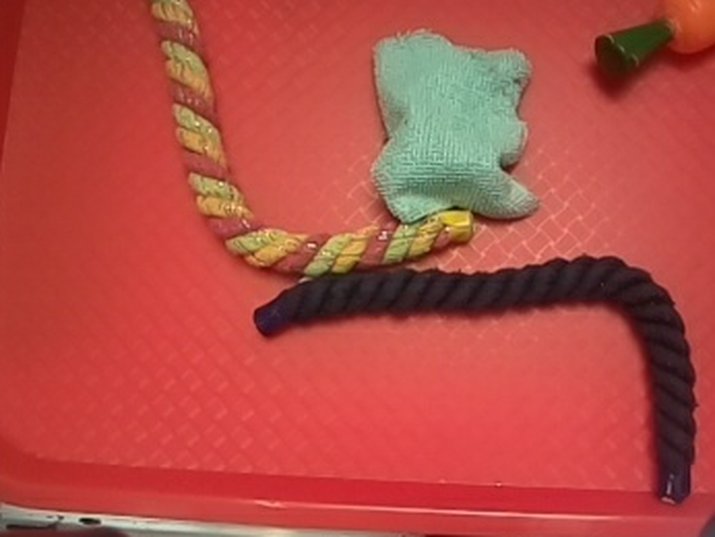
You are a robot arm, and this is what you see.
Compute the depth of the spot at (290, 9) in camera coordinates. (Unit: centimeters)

32.2 centimeters

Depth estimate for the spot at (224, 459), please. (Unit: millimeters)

287 millimeters

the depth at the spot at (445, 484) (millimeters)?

275 millimeters

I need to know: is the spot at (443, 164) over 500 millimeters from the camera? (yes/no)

no

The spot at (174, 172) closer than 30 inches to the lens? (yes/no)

yes

